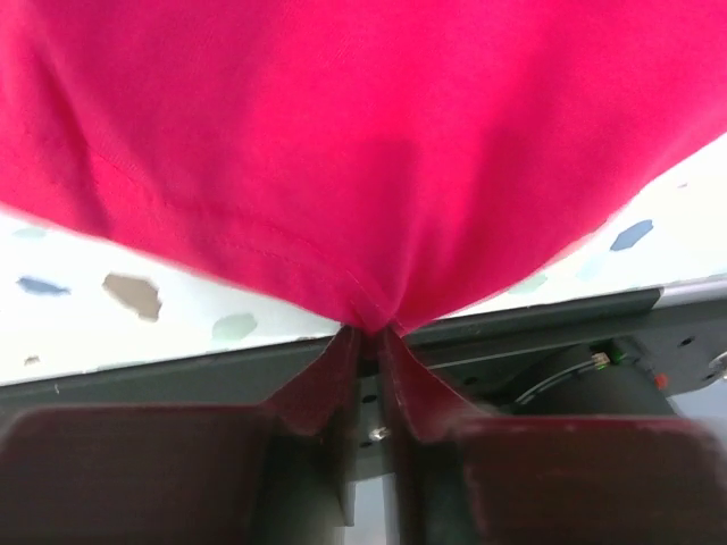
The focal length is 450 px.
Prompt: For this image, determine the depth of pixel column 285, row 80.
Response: 8.7 centimetres.

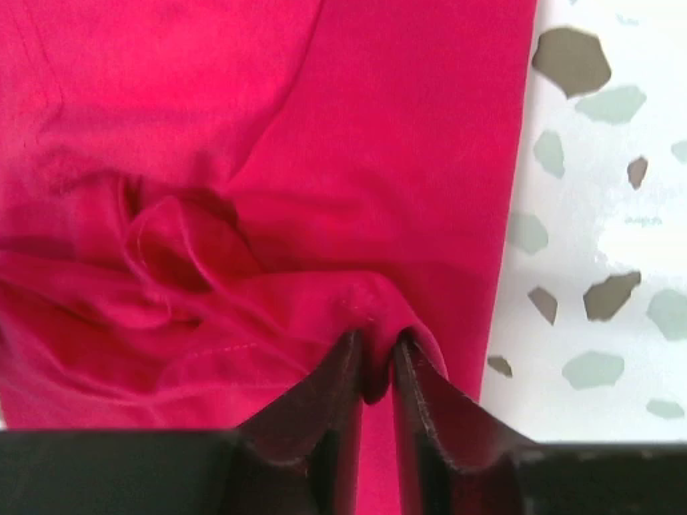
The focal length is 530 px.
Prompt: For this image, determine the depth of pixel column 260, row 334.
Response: 16.9 centimetres.

